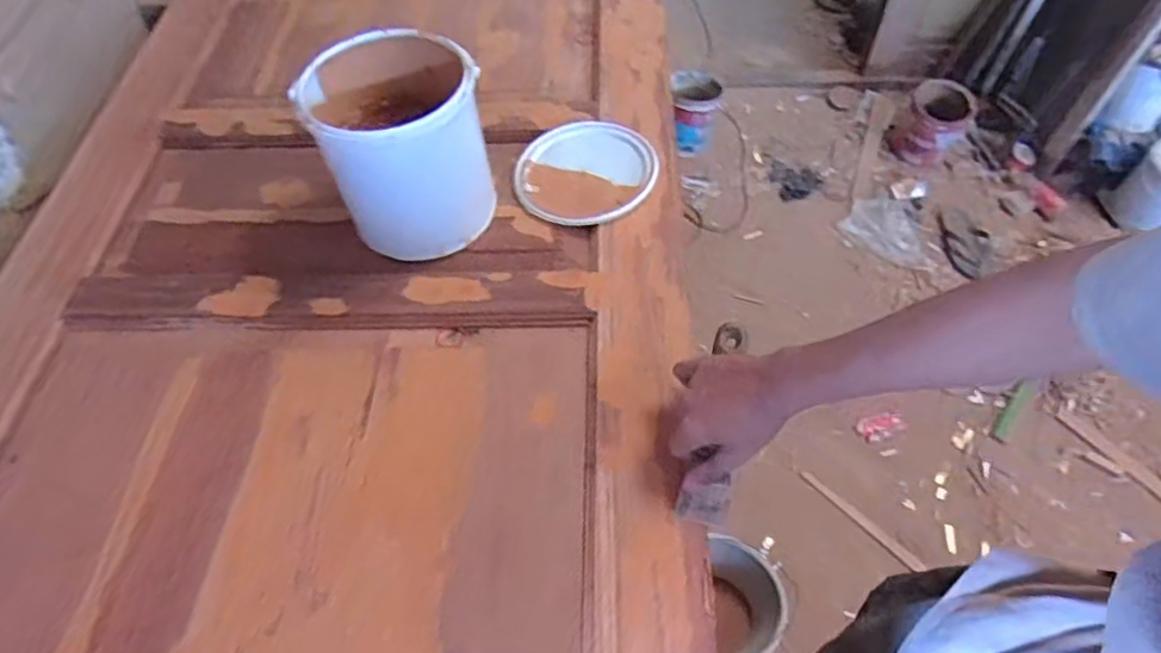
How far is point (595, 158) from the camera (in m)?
0.857
